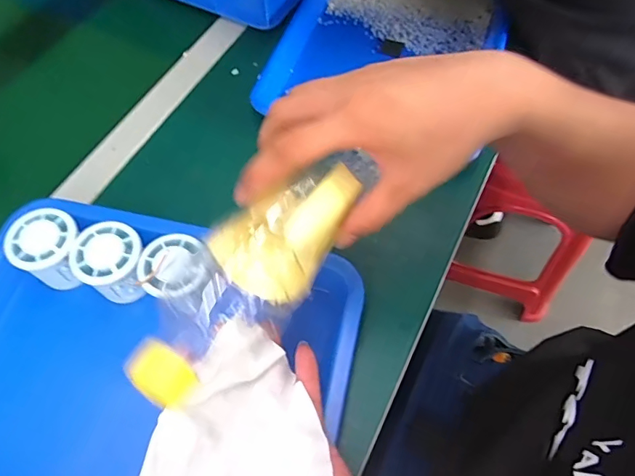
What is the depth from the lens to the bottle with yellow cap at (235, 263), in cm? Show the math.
Edges: (125, 375), (377, 172)
Physical size across the view ≈ 19.0 cm
Size in the image = √((377 - 125)² + (375 - 172)²) = 324 px
Focal length ≈ 480 px
Distance = focal length · physical size / size in the image = 480 · 19.0 / 324 = 28.1 cm
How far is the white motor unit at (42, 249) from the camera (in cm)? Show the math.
Edges: (51, 207), (51, 288)
Physical size across the view ≈ 7.2 cm
Size in the image = 288 - 207 = 81 px
Distance = focal length · physical size / size in the image = 480 · 7.2 / 81 = 42.7 cm
